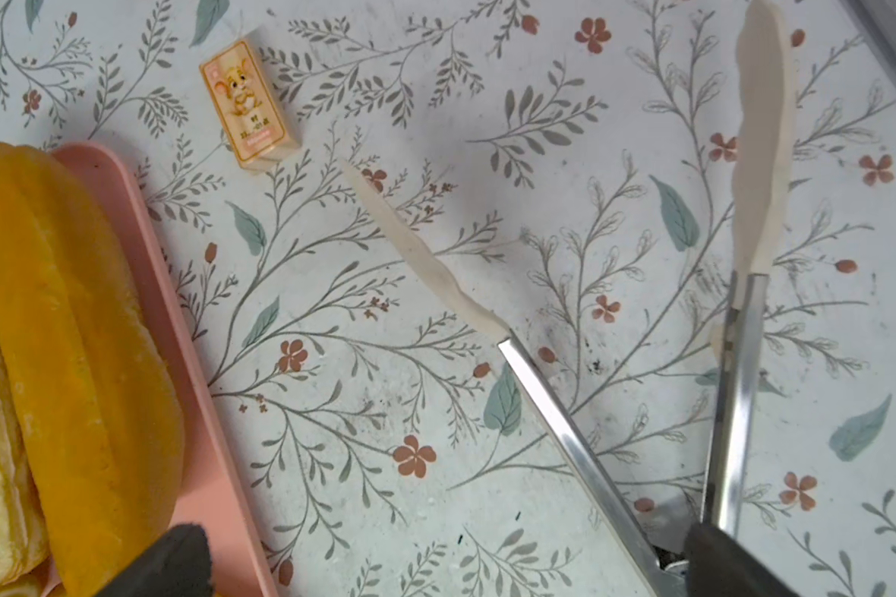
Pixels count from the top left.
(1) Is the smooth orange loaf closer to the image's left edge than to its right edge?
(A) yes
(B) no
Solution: (A) yes
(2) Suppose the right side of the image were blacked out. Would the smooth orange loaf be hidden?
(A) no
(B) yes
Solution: (A) no
